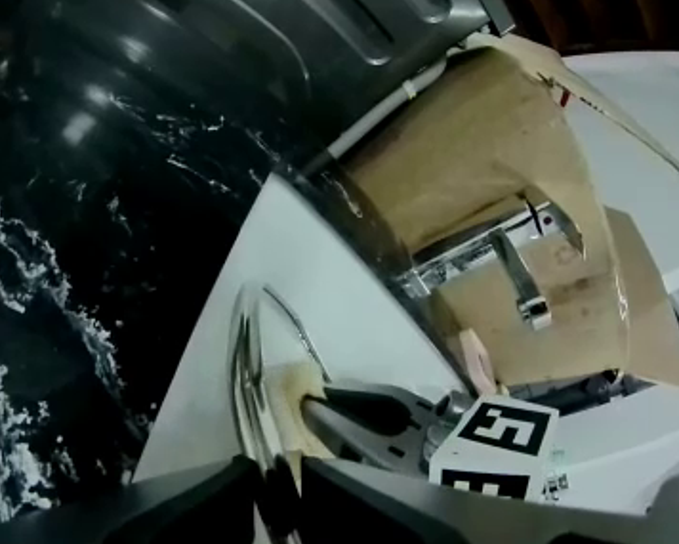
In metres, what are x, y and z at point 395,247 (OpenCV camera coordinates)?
(0.067, -0.030, 0.352)

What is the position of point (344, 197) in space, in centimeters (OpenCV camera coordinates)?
(0.6, -7.2, 28.3)

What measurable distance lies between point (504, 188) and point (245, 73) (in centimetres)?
35.4

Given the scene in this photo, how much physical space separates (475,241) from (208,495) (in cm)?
33.7

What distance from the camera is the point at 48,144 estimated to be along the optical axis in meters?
0.07

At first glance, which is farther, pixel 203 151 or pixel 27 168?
pixel 203 151

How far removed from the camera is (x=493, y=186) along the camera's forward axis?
32.8cm

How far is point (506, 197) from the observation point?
32.6 cm

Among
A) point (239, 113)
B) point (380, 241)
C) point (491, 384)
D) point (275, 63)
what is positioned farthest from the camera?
point (491, 384)

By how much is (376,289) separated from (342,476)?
246 millimetres

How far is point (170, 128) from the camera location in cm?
12.4

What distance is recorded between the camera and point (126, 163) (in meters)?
0.09

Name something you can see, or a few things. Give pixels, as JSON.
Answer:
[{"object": "white sink wall", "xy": [214, 350]}]

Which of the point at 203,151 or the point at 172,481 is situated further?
the point at 203,151

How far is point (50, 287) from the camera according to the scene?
0.172 feet

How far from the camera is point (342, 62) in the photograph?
0.36 metres

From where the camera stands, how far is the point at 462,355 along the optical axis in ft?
1.34

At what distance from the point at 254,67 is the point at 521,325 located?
0.55m
